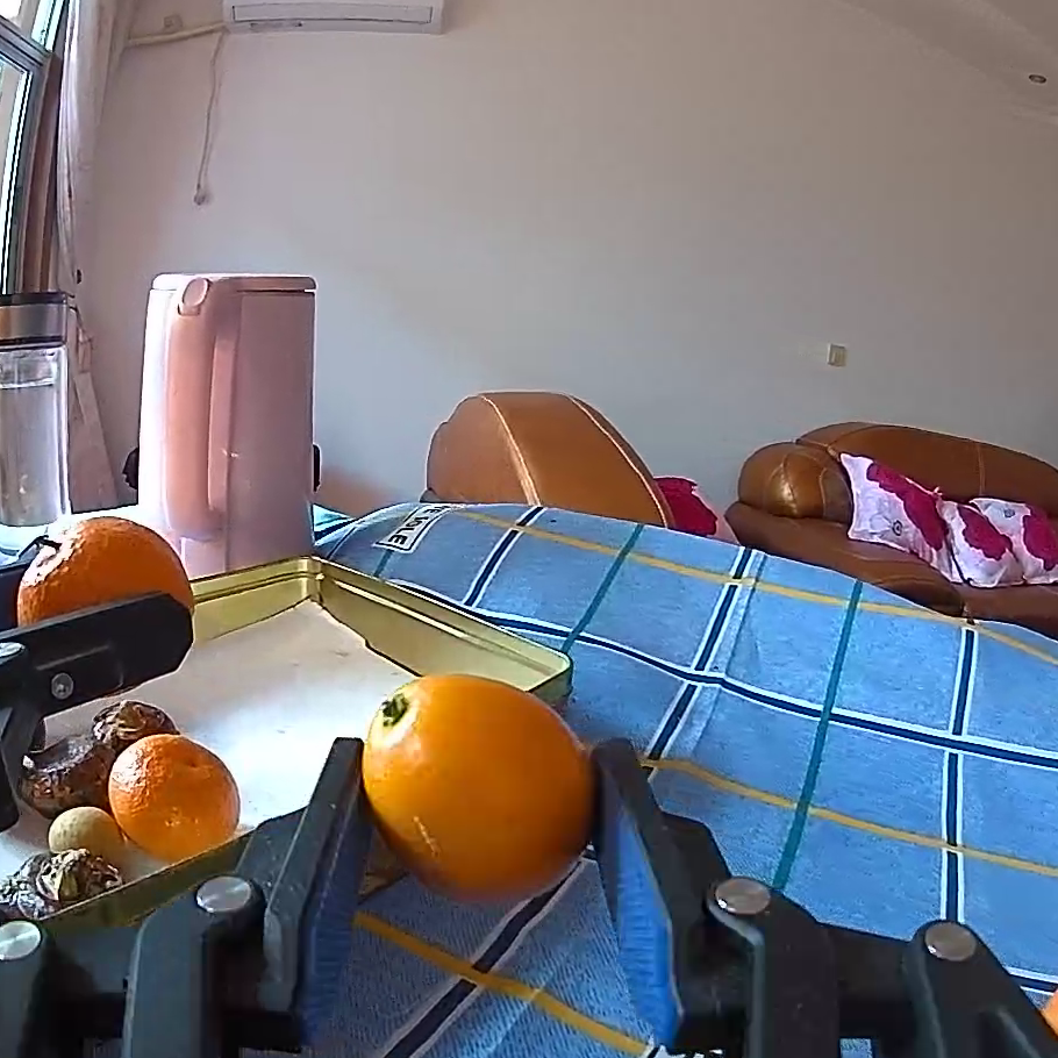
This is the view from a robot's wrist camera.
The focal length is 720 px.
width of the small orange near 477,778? 0.034 m
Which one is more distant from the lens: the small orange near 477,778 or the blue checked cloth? the blue checked cloth
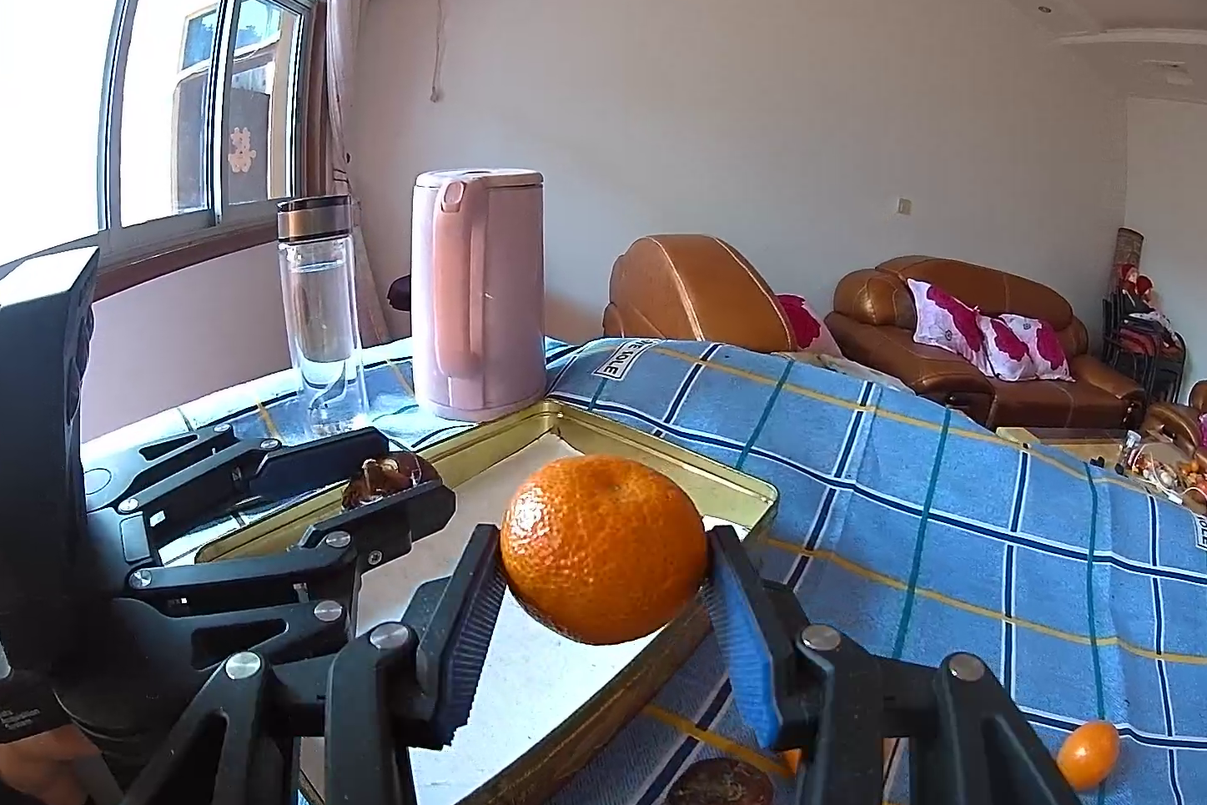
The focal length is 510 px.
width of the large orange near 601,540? 0.044 m
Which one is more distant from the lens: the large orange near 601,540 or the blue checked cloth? the blue checked cloth
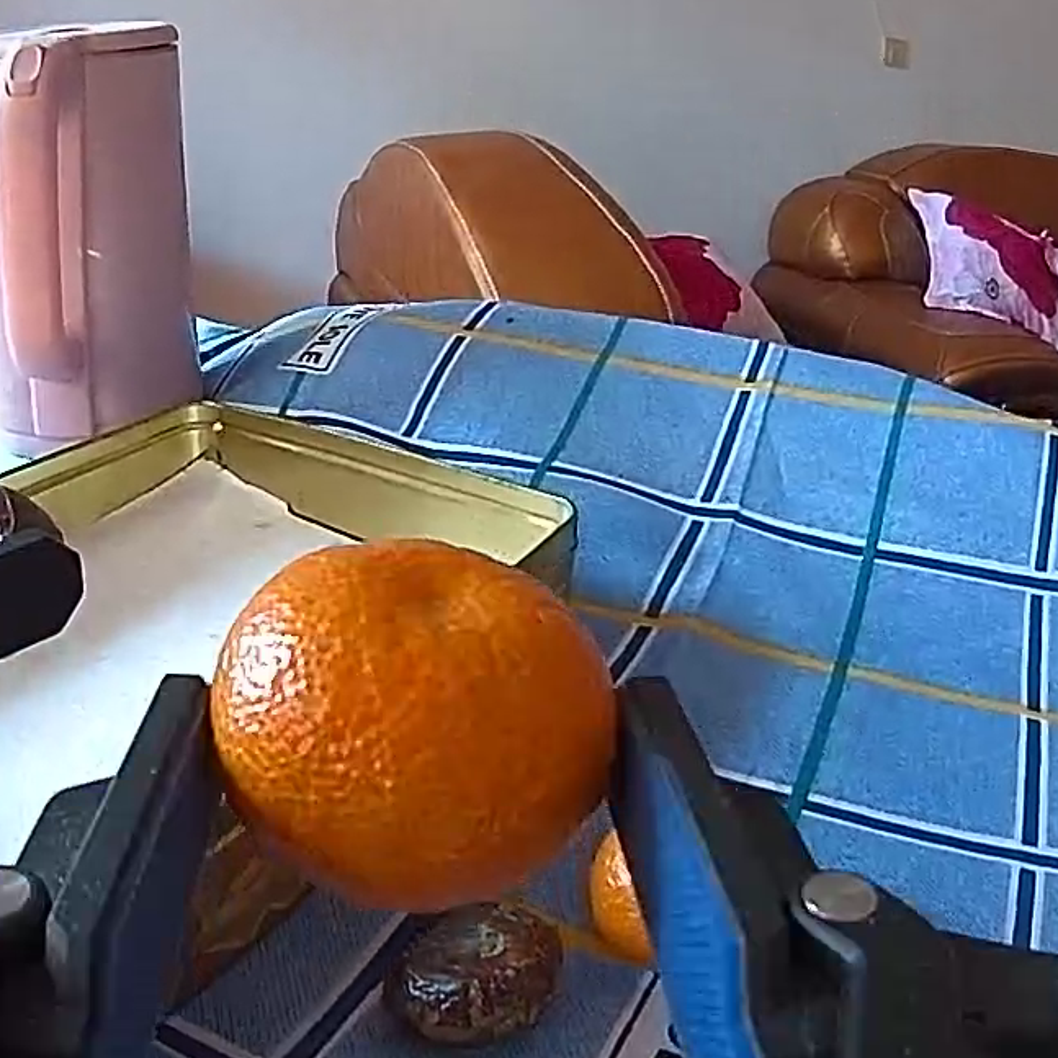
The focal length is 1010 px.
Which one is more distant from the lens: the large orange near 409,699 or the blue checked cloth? the blue checked cloth
